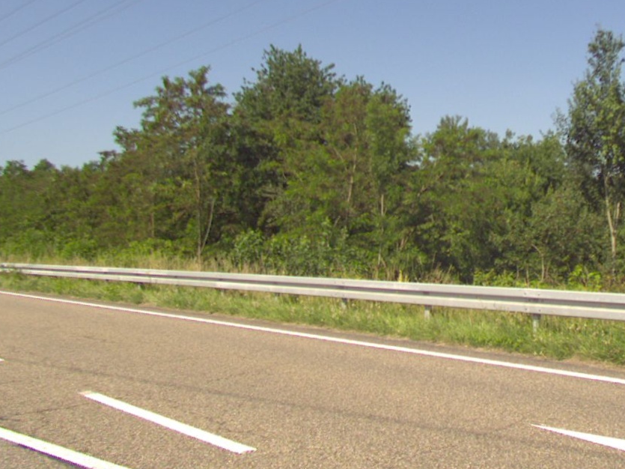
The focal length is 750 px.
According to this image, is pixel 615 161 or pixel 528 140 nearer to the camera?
pixel 615 161

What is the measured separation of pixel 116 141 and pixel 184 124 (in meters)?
9.43

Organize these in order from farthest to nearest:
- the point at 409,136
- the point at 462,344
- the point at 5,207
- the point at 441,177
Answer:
1. the point at 5,207
2. the point at 441,177
3. the point at 409,136
4. the point at 462,344

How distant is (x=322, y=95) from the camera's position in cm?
3563

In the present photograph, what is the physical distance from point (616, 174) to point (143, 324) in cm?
1002

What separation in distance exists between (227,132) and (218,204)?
7.70 metres

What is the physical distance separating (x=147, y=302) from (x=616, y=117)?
36.0 feet

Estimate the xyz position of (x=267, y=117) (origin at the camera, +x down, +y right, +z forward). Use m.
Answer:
(-5.61, -2.08, 37.66)

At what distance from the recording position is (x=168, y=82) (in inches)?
1303

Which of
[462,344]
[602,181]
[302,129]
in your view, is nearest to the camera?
[462,344]

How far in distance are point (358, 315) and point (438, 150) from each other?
42.9ft

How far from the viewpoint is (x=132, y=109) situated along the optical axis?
33.4 meters

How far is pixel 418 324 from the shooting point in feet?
35.3

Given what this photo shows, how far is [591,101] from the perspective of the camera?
14.1 meters

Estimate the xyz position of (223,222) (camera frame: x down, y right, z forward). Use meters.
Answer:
(-0.74, -5.06, 45.55)

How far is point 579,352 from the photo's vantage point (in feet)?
27.2

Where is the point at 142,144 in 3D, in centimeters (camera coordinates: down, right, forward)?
(-456, -870, 4107)

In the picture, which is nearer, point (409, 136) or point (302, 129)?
point (409, 136)

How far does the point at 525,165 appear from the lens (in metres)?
32.5

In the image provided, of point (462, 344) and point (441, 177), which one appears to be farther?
point (441, 177)

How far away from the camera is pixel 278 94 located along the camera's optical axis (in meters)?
39.5

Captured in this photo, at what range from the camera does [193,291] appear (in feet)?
54.3

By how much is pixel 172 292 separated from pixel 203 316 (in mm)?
2958
